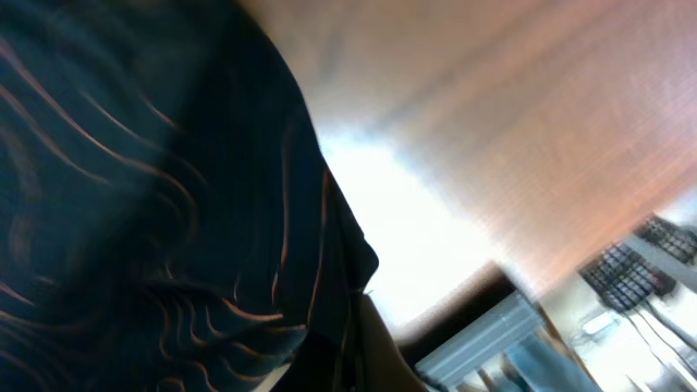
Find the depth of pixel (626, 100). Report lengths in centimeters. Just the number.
22
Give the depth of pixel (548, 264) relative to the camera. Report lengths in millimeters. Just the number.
277
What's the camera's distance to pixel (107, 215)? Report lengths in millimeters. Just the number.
167
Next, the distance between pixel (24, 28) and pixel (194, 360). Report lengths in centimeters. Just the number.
18
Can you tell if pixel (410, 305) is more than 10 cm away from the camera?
yep
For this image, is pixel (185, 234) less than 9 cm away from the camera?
nope
